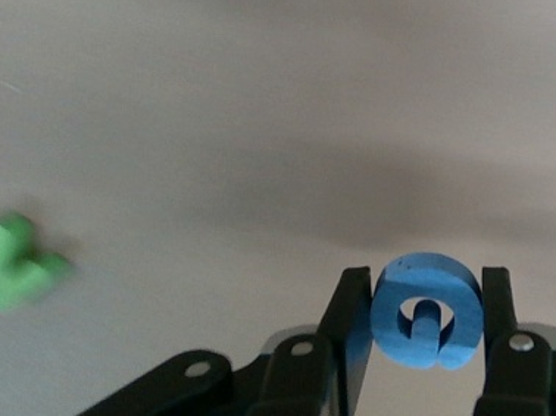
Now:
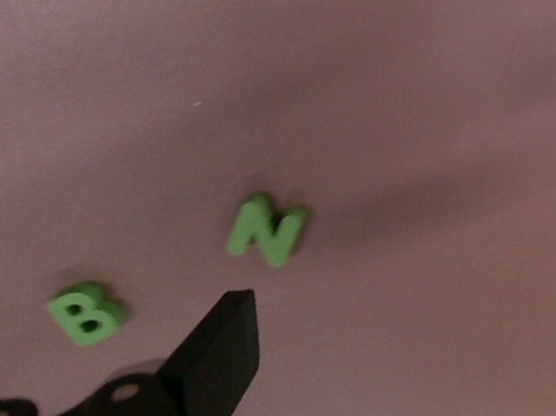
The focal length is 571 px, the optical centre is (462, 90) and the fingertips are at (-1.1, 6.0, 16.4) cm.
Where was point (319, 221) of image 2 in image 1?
[81, 283]
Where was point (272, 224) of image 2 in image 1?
[12, 261]
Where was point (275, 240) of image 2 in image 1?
[10, 279]
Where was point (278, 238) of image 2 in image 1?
[15, 279]
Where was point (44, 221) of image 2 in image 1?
out of view
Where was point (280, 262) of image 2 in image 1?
[2, 304]
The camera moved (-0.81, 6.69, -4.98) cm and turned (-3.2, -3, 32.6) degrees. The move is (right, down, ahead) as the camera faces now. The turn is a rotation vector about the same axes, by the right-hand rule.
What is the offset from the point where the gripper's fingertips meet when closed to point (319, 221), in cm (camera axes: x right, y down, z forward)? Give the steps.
Same point in image 1: (81, 283)
Lens distortion: small
With the camera's turn undone = (81, 283) rotated by (3.2, 3, -32.6) degrees = (275, 402)
Disparity in y = 402 − 221 = 181 px
Pixels from centre = 402 − 90 = 312 px
Depth = (focal length × move down − pixels from centre × move ahead) ÷ disparity = (571 × 6.69 − 312 × (-4.98)) ÷ 181 = (3819.99 − (-1553.76)) ÷ 181 = 5373.75 ÷ 181 = 29.7 cm
Right of the camera = (x − centre x) × depth ÷ focal length = (319 − 462) × 29.7 ÷ 571 = -7.4 cm
Down from the camera = (y − centre y) × depth ÷ focal length = (221 − 90) × 29.7 ÷ 571 = 6.8 cm
From the fingertips = (right, down, depth) − fingertips = (-7.4, 6.8, 29.7) − (-1.1, 6.0, 16.4) = (-6.3, 0.8, 13.3) cm
Between the fingers? no
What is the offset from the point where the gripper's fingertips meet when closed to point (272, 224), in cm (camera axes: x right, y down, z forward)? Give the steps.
Same point in image 1: (12, 261)
Lens distortion: small
With the camera's turn undone = (12, 261) rotated by (3.2, 3, -32.6) degrees = (210, 417)
Disparity in y = 417 − 224 = 193 px
Pixels from centre = 417 − 90 = 327 px
Depth = (focal length × move down − pixels from centre × move ahead) ÷ disparity = (571 × 6.69 − 327 × (-4.98)) ÷ 193 = (3819.99 − (-1628.46)) ÷ 193 = 5448.45 ÷ 193 = 28.2 cm
Right of the camera = (x − centre x) × depth ÷ focal length = (272 − 462) × 28.2 ÷ 571 = -9.4 cm
Down from the camera = (y − centre y) × depth ÷ focal length = (224 − 90) × 28.2 ÷ 571 = 6.6 cm
From the fingertips = (right, down, depth) − fingertips = (-9.4, 6.6, 28.2) − (-1.1, 6.0, 16.4) = (-8.3, 0.6, 11.8) cm
Between the fingers? no
